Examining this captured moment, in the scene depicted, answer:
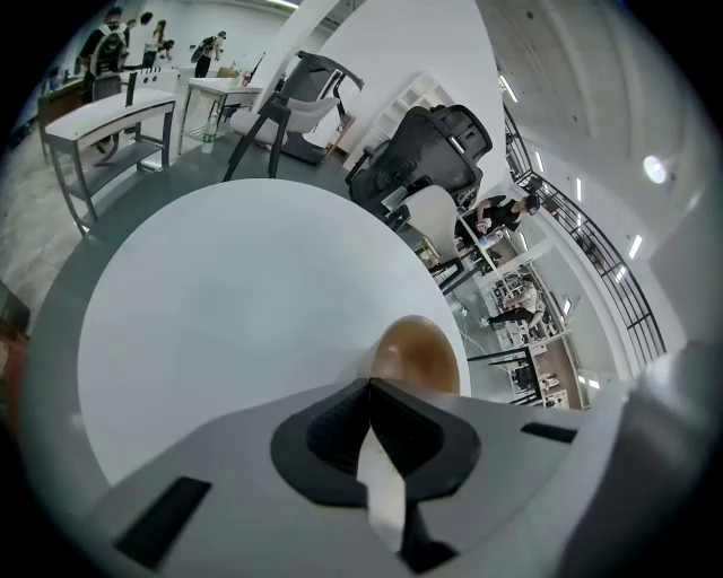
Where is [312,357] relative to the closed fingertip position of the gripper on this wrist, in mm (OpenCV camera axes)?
(-54, 5, 33)

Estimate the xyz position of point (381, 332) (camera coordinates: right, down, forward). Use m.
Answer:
(0.021, 0.050, 0.207)

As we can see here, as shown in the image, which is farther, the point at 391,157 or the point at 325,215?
the point at 391,157

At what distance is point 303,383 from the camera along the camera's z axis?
5.03 inches

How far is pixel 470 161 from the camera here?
25.43 inches

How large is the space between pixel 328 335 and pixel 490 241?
68.47 inches

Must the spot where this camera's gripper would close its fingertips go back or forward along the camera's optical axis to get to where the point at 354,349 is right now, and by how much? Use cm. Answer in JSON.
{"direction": "forward", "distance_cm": 6.4}

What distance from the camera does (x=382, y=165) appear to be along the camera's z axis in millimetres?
836

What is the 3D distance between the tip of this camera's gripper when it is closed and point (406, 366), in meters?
0.063

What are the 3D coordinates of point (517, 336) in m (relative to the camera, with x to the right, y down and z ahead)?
(3.334, 0.967, 2.899)

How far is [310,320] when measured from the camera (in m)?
0.158

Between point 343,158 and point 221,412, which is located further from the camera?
point 343,158

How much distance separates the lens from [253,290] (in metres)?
0.135

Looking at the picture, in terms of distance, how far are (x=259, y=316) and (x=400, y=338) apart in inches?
4.98

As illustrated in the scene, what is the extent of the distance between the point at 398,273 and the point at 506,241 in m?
5.507

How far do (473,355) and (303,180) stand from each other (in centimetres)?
300.8

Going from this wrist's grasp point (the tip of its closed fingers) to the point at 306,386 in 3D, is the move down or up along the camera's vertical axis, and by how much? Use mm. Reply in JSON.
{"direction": "down", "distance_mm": 25}

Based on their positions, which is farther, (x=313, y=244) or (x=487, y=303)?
(x=487, y=303)

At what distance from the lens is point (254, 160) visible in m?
1.130

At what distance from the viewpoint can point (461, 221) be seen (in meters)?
1.462

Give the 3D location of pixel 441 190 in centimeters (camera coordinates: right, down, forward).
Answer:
(41.8, -55.5, 79.9)

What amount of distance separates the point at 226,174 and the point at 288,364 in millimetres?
1173

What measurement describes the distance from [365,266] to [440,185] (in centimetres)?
95.7

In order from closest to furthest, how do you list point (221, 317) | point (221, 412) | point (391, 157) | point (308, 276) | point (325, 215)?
point (221, 412) < point (221, 317) < point (308, 276) < point (325, 215) < point (391, 157)

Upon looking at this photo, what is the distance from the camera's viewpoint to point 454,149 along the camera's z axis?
62.3cm

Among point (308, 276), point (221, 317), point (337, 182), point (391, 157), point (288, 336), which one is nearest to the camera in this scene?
point (221, 317)

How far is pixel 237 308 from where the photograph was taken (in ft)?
0.396
